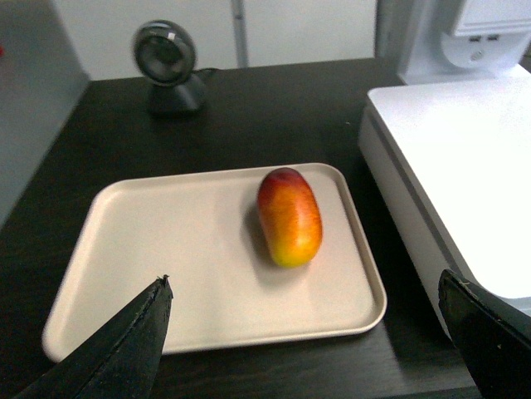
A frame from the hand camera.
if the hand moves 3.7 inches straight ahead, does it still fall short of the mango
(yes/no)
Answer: Yes
